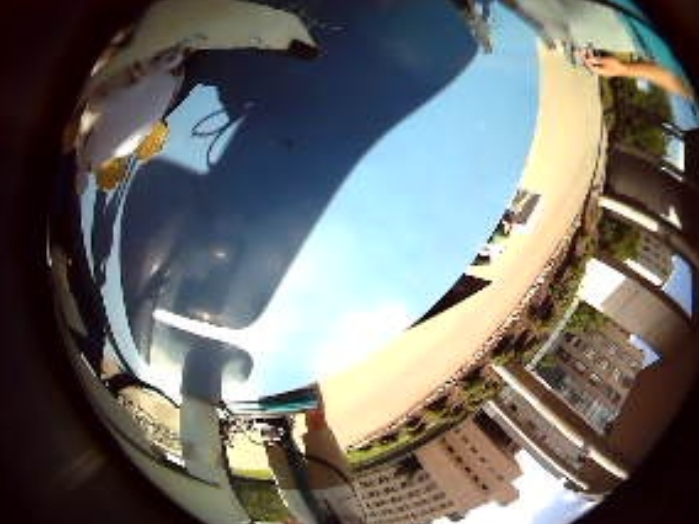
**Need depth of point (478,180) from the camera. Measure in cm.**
The camera is 17.0cm from point (478,180).

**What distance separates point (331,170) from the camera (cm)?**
Close to 12.9cm.

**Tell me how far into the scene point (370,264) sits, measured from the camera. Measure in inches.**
Roughly 7.3in from the viewpoint.

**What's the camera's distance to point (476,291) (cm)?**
Looks like 43.5cm.

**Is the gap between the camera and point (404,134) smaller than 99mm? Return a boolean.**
false

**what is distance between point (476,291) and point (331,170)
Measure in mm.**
~495mm

